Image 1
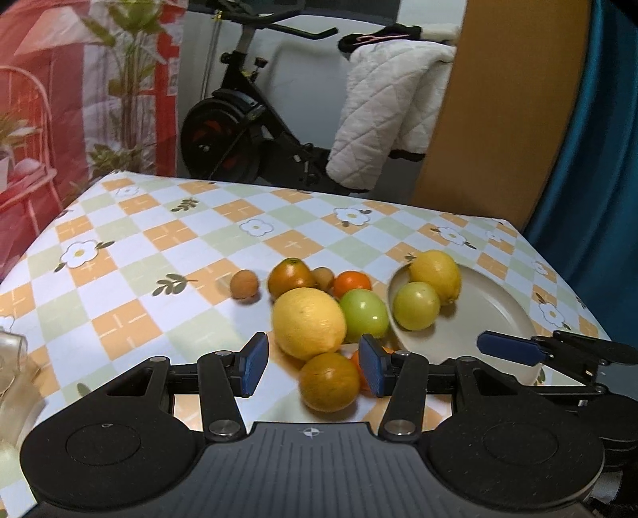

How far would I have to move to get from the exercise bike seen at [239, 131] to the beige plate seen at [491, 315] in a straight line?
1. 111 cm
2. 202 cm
1.
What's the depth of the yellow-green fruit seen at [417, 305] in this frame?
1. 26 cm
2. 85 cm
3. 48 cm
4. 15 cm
1.
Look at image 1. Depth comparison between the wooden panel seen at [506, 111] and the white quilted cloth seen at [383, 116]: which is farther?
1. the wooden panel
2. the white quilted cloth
2.
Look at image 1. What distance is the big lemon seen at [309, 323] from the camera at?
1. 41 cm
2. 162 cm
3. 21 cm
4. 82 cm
3.
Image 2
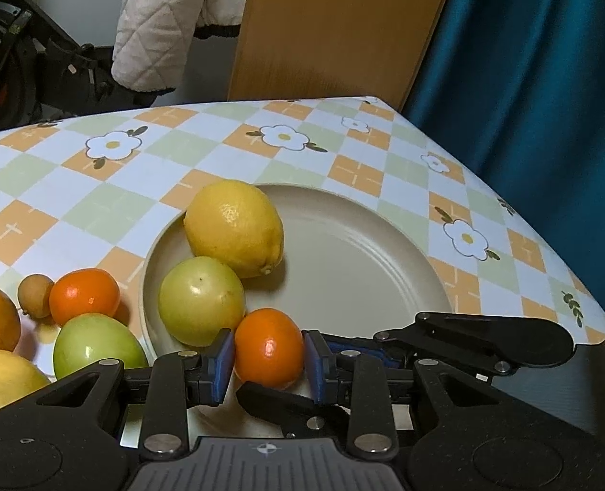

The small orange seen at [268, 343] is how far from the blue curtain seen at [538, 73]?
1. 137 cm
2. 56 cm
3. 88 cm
2.
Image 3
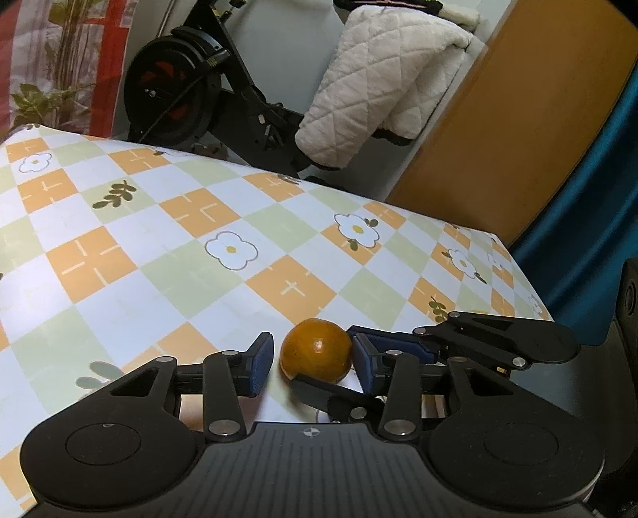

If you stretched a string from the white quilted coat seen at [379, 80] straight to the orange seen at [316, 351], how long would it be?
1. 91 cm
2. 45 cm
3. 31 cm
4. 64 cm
4.
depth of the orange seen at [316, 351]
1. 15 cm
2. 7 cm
1.
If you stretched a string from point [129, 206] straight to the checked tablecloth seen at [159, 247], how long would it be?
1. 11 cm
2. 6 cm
2.
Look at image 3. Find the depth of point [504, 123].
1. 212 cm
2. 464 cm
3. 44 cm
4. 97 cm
3.
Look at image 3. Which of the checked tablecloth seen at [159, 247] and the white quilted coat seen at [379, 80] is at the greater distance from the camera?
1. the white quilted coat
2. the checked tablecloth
1.
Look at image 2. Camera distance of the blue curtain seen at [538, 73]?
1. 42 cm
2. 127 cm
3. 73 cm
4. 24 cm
1.
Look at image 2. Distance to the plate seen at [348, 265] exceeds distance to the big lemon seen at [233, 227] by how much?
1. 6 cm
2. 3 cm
1.
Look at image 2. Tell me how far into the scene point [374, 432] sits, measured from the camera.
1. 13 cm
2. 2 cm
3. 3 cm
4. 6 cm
4.
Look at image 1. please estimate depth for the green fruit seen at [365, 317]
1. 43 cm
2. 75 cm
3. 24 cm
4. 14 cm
3.
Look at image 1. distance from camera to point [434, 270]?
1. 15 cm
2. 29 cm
2.
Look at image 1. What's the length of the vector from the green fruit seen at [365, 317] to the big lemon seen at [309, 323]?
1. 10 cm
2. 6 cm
2.
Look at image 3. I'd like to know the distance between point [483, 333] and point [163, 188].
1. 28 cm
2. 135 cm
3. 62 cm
1.
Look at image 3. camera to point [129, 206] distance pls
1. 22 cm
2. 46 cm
1.
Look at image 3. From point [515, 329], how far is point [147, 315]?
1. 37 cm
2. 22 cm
2.
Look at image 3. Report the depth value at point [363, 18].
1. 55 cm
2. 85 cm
1.
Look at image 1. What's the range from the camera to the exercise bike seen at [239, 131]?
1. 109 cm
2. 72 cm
1.
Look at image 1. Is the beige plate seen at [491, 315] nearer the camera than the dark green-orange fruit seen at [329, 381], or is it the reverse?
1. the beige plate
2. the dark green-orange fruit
2.
